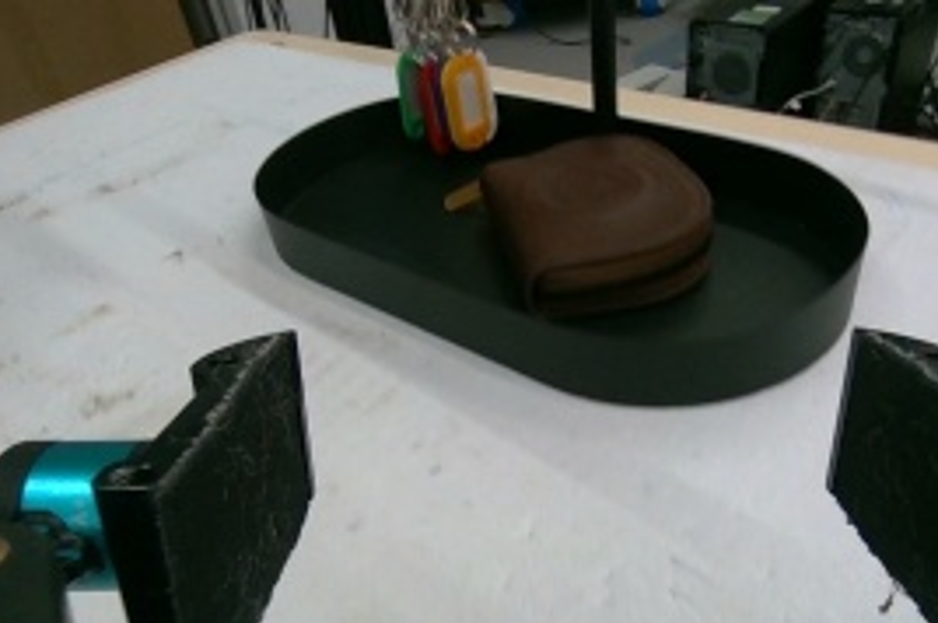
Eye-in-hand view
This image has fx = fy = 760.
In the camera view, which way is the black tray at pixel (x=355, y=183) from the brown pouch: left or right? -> Left.
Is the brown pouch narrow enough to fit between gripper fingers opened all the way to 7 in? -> Yes.
